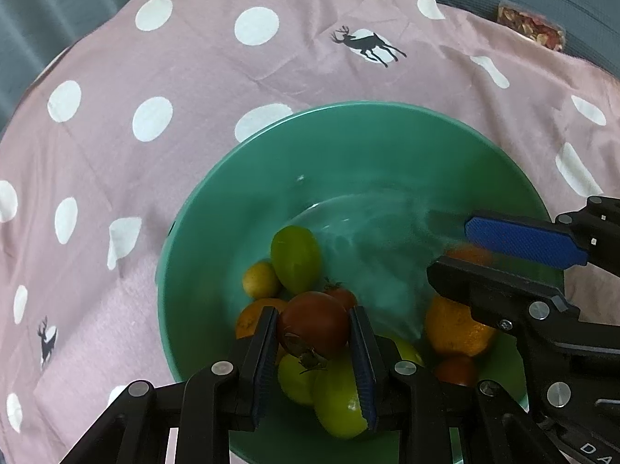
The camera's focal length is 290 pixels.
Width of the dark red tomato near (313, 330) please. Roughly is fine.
28 mm
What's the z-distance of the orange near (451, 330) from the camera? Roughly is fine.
131 mm
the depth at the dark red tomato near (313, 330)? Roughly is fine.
103 mm
